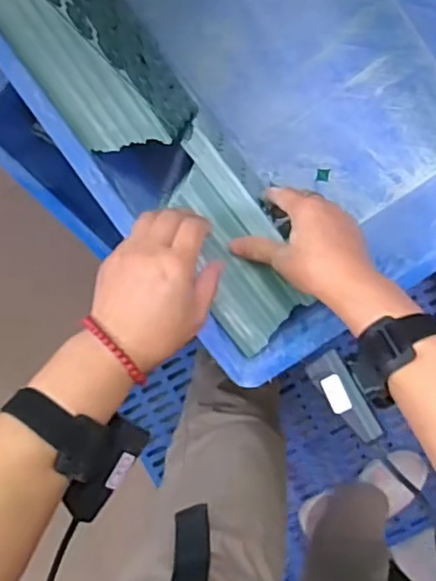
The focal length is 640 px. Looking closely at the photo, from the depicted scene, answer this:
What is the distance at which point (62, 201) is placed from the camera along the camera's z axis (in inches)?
27.34

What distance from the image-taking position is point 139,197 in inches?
23.10

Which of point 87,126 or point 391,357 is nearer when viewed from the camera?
point 391,357

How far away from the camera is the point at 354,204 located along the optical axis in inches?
27.35

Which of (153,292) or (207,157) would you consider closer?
(153,292)

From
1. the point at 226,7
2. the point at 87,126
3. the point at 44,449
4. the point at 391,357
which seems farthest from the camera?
the point at 226,7

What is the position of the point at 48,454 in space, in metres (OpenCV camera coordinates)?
(-0.102, 0.096, 0.399)

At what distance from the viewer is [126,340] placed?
1.441 feet

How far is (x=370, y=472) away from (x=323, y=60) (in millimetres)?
837

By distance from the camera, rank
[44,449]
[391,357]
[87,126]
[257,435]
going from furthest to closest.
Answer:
[257,435]
[87,126]
[391,357]
[44,449]

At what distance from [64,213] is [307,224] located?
309 mm

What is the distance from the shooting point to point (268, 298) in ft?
1.915

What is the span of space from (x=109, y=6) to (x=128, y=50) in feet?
0.178

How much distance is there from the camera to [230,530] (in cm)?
64.9

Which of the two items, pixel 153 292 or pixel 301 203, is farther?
pixel 301 203

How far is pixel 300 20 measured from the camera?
0.630 m

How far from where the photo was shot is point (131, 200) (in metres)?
0.565

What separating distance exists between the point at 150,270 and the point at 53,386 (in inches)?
3.87

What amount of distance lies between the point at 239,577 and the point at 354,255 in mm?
317

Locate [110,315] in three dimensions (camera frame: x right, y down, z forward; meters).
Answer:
(-0.074, 0.015, 0.444)

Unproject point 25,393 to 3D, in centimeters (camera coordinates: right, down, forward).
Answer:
(-12.5, 6.4, 42.5)

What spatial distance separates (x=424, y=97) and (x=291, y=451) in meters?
0.801

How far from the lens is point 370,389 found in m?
0.467
